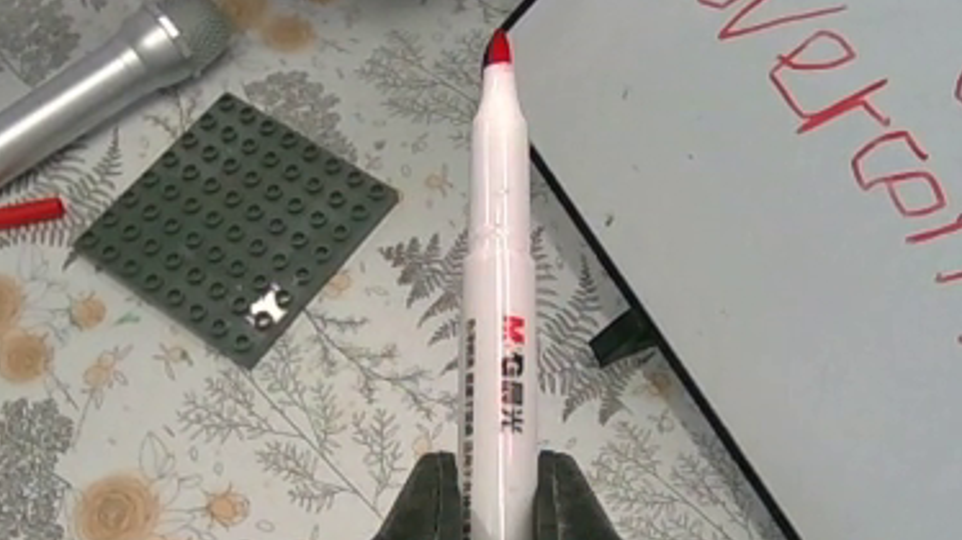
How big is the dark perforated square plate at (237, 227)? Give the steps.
True size ≈ 12.9 cm
Edges: (160, 309), (309, 139)
Size in the image = √((309 − 160)² + (309 − 139)²) = 226 px
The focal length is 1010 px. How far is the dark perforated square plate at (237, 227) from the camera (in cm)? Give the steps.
Depth = focal length × true size / size in the image = 1010 × 12.9 / 226 = 57.7 cm
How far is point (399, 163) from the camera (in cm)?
57.9
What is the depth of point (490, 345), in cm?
12.7
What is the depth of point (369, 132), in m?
0.589
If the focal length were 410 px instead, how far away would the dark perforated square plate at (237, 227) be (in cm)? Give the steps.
Depth = focal length × true size / size in the image = 410 × 12.9 / 226 = 23.4 cm
